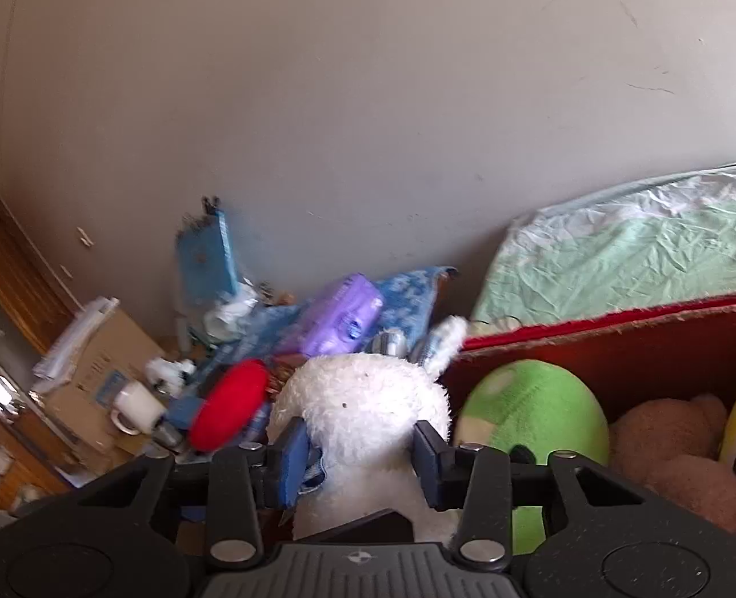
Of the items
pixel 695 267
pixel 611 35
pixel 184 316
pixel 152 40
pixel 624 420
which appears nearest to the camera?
pixel 624 420

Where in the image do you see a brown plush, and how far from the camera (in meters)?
(676,438), 0.140 meters

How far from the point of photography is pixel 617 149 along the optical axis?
18.60 inches

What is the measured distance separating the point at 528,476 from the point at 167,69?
3.039 feet

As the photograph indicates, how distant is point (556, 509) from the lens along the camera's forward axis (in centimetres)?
6.9

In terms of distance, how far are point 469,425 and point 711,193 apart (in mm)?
457

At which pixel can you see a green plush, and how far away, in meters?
(533, 415), 0.158 meters

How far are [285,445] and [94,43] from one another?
1115 mm

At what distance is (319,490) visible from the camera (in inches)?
5.11

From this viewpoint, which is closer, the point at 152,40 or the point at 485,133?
the point at 485,133

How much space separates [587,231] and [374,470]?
0.460 metres

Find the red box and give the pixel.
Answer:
(619, 324)

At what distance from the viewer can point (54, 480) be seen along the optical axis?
1.950 m

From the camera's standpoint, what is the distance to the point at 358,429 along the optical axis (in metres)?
0.131

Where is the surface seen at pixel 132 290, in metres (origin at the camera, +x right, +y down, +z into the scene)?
(-0.912, -0.043, 1.477)

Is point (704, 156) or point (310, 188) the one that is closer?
point (704, 156)

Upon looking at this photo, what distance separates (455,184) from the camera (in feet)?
2.074

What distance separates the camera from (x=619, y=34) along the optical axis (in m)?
0.374

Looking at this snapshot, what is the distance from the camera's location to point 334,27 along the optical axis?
539mm

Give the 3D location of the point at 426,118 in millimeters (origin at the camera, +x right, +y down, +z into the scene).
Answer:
(85, -265, 582)
